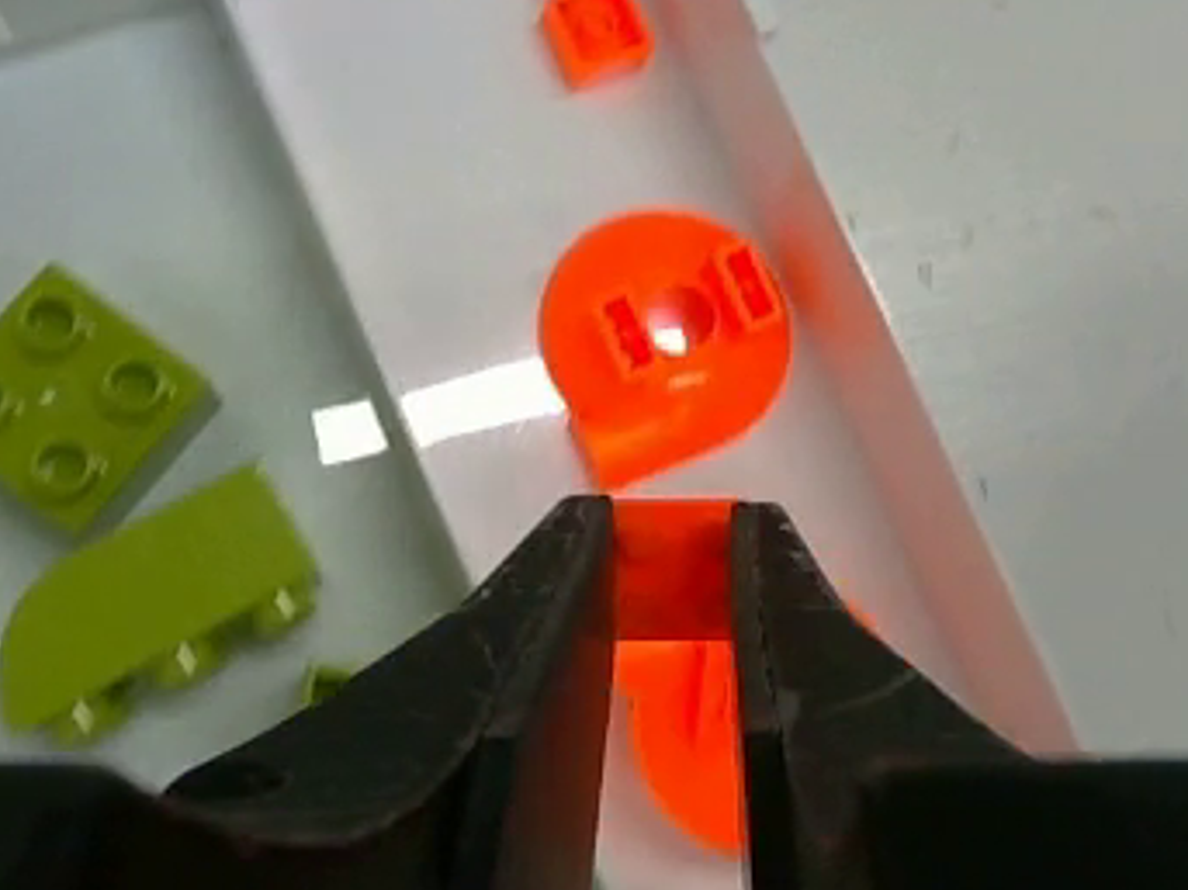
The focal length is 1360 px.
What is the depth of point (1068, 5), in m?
0.30
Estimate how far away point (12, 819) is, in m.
0.03
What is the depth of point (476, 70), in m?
0.26
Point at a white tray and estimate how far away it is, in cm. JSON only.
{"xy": [258, 88], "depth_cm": 22.3}
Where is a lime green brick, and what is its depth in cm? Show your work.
Pixel: (202, 580)
Edges: (104, 538), (184, 688)
Apparent size = sqrt((184 - 104)**2 + (688 - 538)**2) = 170 px
Actual size ~ 2.5 cm
Depth = focal length * actual size / apparent size = 1360 * 2.5 / 170 = 20.0 cm
